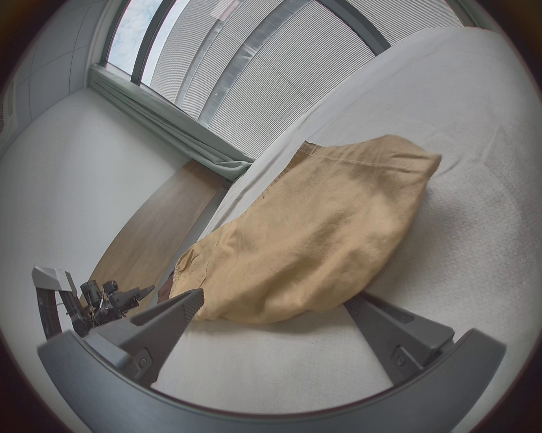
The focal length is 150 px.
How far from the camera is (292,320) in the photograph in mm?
92

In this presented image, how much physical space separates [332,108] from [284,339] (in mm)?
496

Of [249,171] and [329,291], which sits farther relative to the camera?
[249,171]

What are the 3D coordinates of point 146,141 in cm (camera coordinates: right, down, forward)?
(-112.7, -69.0, 99.1)

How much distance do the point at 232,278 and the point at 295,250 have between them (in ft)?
0.283

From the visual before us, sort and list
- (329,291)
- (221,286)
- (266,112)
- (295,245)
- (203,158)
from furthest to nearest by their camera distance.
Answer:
(203,158)
(266,112)
(221,286)
(295,245)
(329,291)

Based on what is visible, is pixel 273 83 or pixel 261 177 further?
pixel 273 83

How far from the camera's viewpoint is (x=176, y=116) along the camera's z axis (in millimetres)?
917

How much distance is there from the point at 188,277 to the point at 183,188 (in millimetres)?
1000

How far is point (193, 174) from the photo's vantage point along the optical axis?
3.827ft

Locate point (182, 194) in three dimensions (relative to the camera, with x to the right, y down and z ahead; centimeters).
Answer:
(-69.1, -18.4, 104.4)

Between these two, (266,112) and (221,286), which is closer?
(221,286)

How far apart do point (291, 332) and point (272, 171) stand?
375 mm

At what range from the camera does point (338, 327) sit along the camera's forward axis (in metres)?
0.066

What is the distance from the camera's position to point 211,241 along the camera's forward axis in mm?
303

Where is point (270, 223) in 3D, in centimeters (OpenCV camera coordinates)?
(0.0, 0.8, 18.4)

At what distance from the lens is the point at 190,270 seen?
32.6 cm

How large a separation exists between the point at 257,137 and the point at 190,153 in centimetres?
57.7

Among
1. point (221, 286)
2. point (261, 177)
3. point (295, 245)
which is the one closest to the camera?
point (295, 245)

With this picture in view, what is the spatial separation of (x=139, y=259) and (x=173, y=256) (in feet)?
0.699

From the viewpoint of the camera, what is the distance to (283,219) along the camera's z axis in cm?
16.3

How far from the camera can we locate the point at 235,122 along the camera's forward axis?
1037 millimetres

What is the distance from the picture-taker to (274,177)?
344 millimetres
